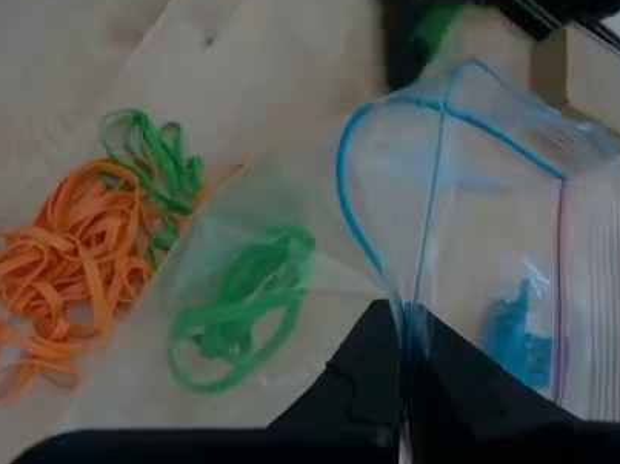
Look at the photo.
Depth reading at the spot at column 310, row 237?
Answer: approximately 361 mm
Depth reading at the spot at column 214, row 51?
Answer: approximately 377 mm
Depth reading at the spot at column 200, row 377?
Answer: approximately 307 mm
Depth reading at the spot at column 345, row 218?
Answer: approximately 376 mm
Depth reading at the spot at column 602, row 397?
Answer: approximately 432 mm
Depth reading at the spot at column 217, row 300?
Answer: approximately 321 mm
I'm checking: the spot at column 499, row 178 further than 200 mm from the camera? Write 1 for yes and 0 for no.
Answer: 1
